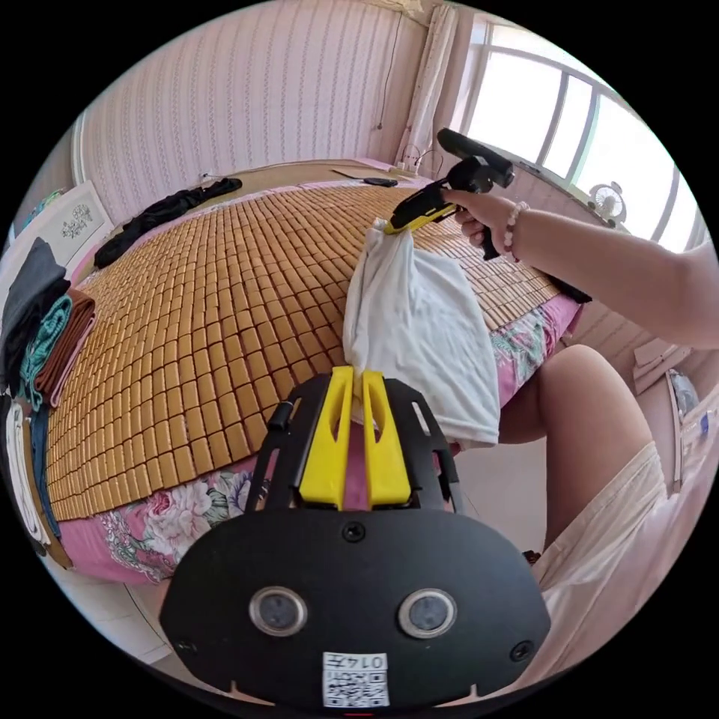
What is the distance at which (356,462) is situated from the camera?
202 mm

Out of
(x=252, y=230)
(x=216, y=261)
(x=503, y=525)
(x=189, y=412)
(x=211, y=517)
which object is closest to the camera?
(x=211, y=517)

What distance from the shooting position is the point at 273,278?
0.34 meters

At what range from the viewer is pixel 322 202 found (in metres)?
0.57

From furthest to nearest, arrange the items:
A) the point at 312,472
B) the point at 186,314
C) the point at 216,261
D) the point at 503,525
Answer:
the point at 503,525
the point at 216,261
the point at 186,314
the point at 312,472

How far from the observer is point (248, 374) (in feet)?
0.79

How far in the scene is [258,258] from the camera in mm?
371

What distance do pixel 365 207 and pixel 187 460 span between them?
769 mm

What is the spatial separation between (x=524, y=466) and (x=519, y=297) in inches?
36.68

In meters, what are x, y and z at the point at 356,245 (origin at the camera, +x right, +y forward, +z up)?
(-0.012, 0.426, 0.269)

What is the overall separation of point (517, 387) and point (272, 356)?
38.6 cm

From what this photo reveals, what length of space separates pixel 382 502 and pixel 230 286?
407mm

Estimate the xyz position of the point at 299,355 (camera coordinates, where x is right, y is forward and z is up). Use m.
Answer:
(-0.079, 0.261, 0.013)

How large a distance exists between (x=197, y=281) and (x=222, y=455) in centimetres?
34.7

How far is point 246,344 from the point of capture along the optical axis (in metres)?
0.26

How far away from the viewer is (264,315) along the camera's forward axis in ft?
0.95

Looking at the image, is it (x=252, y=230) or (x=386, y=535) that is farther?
(x=252, y=230)

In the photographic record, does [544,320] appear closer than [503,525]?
Yes

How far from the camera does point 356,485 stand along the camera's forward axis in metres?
0.20

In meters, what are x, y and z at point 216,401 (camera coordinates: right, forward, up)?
(-0.176, 0.217, -0.042)

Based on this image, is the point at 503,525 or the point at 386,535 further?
the point at 503,525

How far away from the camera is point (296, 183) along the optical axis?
28.52 inches

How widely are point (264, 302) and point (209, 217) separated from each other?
1.970 ft
